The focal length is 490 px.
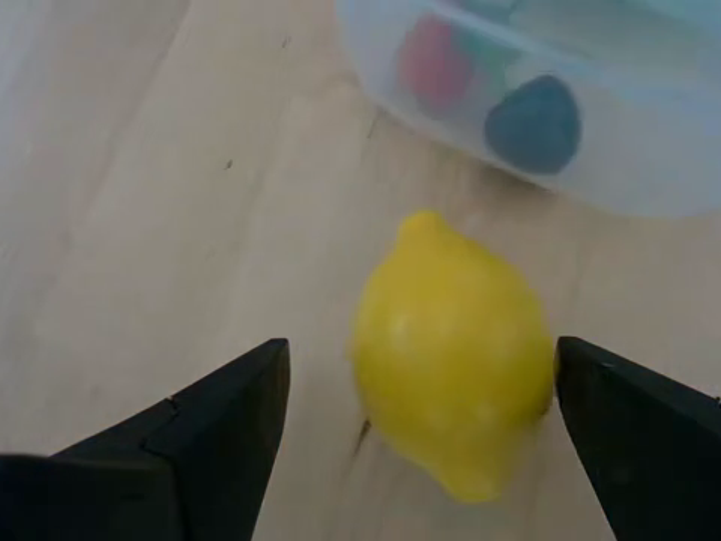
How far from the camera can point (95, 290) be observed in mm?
135

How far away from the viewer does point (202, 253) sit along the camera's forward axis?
0.138m

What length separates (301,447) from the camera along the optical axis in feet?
0.397

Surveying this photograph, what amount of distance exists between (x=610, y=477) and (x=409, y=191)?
9.0 centimetres

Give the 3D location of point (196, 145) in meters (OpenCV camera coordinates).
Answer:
(-0.050, -0.038, 0.149)

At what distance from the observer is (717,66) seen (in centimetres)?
15.1

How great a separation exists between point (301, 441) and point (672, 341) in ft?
0.327

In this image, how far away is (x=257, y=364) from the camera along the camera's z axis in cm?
8.7

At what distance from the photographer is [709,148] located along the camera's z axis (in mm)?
142

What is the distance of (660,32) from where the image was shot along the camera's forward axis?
0.510 ft

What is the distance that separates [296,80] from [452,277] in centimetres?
9.2

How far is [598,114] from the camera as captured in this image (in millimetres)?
146

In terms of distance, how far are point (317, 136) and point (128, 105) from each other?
6.2cm

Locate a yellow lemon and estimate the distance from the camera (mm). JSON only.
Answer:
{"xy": [451, 353], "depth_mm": 92}

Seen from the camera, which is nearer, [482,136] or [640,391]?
[640,391]

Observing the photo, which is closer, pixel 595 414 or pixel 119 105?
pixel 595 414

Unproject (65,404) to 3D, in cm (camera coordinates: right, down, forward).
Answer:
(-7.7, 3.5, 12.6)

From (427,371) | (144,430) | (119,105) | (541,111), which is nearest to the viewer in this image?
(144,430)
